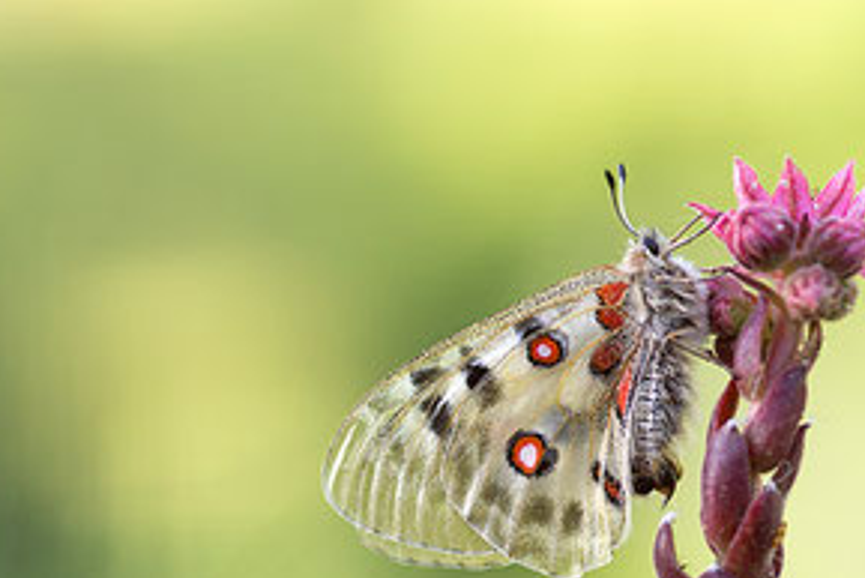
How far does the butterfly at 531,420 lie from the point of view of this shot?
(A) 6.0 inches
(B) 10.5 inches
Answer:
(B)
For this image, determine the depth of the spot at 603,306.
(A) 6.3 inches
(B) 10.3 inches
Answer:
(B)
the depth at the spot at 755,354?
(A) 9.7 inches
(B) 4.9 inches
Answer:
(A)
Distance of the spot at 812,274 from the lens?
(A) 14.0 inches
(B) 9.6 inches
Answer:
(B)
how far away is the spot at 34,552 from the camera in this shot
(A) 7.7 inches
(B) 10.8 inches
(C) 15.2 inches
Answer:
(A)
